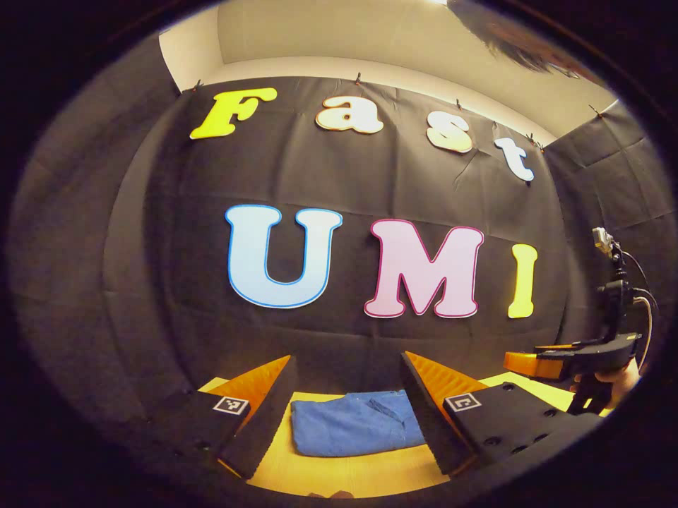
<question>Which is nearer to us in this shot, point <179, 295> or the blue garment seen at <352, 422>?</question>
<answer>The blue garment seen at <352, 422>.</answer>
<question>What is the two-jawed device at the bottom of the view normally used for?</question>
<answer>Grasping and holding objects</answer>
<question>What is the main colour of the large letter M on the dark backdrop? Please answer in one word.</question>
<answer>Pink</answer>
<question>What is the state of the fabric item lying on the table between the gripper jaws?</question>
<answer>The fabric item is folded.</answer>
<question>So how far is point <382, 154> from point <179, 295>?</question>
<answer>Approx. 829mm.</answer>
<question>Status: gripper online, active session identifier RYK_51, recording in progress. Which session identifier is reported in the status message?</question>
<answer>The reported session identifier is RYK_51.</answer>
